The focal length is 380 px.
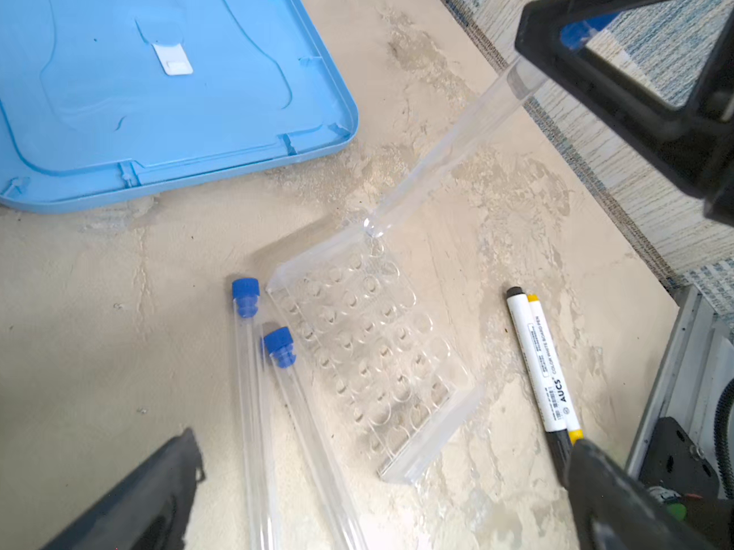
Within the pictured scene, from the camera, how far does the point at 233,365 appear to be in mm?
228

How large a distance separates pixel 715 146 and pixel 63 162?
296mm

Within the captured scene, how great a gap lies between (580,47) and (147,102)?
25.7 cm

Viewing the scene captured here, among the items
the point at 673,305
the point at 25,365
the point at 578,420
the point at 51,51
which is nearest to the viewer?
the point at 25,365

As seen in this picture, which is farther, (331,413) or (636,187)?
(636,187)

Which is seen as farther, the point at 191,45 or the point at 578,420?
the point at 578,420

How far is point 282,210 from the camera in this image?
27.4 centimetres

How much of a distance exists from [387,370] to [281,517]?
0.097 m

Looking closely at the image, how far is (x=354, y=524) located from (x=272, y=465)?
0.185 feet

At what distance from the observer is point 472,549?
24.9 cm

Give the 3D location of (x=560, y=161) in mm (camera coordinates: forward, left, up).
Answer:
(453, -240, 132)

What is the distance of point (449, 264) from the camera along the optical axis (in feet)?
1.050

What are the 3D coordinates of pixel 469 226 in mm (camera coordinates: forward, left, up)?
(347, -94, 43)

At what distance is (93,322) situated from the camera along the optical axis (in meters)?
0.207

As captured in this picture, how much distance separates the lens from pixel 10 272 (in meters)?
0.199

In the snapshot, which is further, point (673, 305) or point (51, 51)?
point (673, 305)

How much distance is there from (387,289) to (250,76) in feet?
0.624

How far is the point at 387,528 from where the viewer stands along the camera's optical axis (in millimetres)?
232

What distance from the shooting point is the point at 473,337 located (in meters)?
0.304

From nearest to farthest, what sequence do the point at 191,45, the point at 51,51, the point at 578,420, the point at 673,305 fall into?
1. the point at 51,51
2. the point at 191,45
3. the point at 578,420
4. the point at 673,305

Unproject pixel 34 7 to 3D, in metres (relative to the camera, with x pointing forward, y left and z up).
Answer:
(0.242, 0.214, 0.163)

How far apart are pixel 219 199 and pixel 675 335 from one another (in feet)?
1.607

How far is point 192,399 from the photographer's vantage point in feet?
0.702
